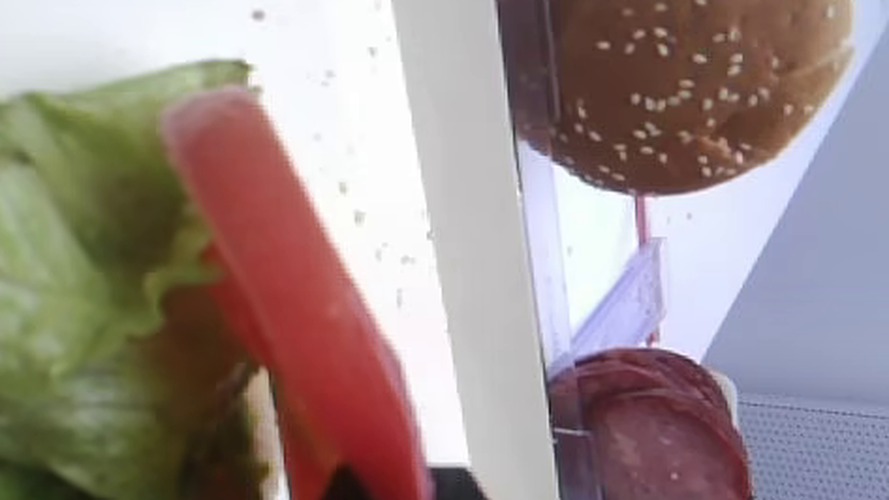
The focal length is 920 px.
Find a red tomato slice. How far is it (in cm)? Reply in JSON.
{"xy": [290, 297], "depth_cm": 9.9}
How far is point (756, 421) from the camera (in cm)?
176.2
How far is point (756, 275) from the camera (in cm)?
171.8
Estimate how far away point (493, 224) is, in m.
0.242
